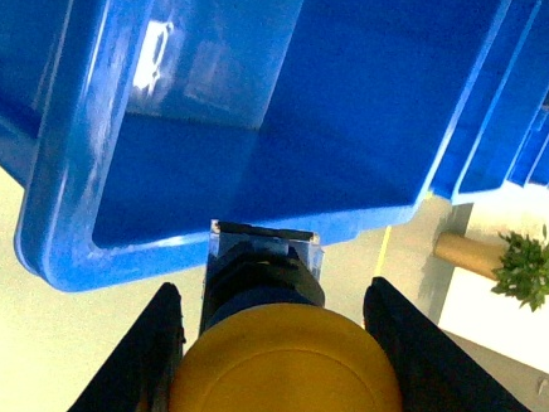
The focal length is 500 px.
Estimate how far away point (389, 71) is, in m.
0.41
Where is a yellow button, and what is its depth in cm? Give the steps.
Location: (285, 392)
Endpoints: (171, 392), (398, 392)
Size in the image = 398 - 171 = 227 px
Physical size ≈ 3.6 cm
Depth = focal length · physical size / size in the image = 500 · 3.6 / 227 = 7.9 cm
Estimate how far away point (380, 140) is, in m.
0.42
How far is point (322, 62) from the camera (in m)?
0.46
